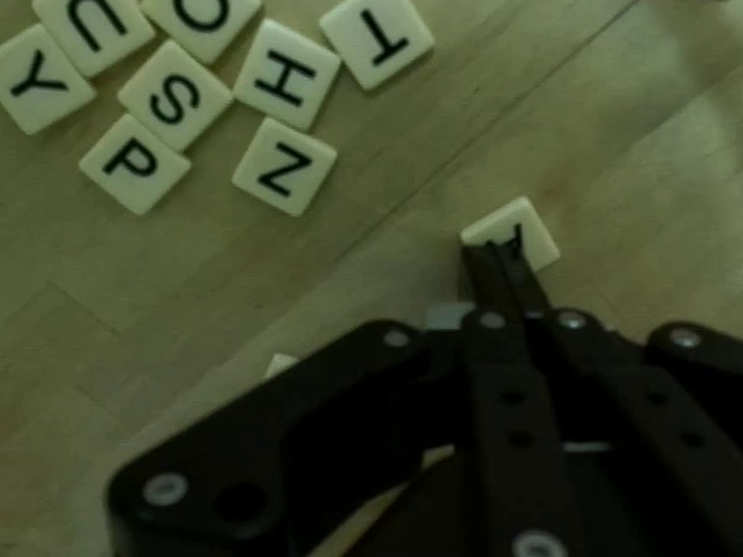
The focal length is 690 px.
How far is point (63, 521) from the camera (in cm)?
20.6
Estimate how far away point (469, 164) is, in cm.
16.4
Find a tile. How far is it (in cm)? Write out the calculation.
Position in the image: (378, 32)
Edges: (342, 56), (413, 7)
Size in pixels = √((413 - 342)² + (56 - 7)²) = 86 px
True size ≈ 1.8 cm
Distance = focal length × true size / size in pixels = 690 × 1.8 / 86 = 14.4 cm
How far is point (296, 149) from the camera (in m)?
0.156
